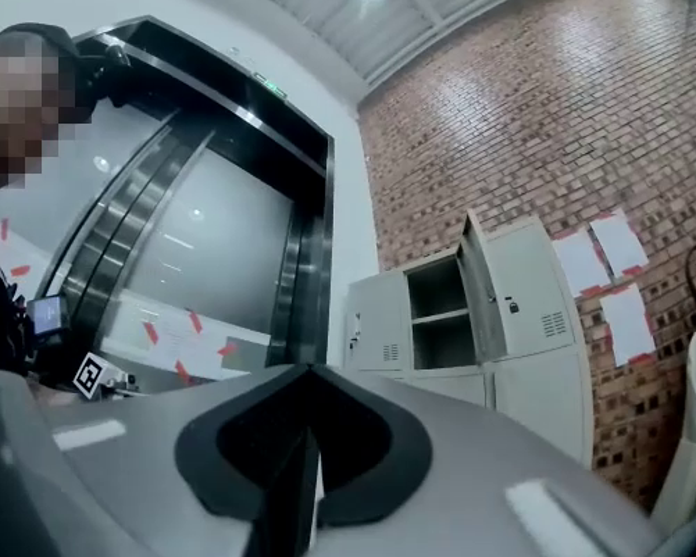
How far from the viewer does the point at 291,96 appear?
151.5cm

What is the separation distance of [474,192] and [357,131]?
1985mm

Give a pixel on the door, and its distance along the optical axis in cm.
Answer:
(481, 285), 55.7 cm

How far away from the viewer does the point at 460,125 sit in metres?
1.390

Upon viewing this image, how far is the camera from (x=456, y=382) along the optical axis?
62.2cm

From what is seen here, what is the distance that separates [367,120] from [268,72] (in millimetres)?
1454

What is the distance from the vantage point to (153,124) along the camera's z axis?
65.0 centimetres

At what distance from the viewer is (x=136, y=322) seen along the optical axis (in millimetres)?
522

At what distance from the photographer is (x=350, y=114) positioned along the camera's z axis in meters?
2.535

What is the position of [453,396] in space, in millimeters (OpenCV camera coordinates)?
(345, 378, 610)

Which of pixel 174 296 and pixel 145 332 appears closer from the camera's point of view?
pixel 145 332

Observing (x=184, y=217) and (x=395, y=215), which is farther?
(x=395, y=215)

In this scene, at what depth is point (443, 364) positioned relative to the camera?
94.5 cm

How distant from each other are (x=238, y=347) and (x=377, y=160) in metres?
2.092

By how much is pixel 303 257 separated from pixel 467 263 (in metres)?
0.832

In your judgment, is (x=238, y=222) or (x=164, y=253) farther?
(x=238, y=222)

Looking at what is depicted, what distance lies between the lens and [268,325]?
3.116ft

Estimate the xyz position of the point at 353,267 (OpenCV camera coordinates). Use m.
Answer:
(0.035, -0.069, 1.303)
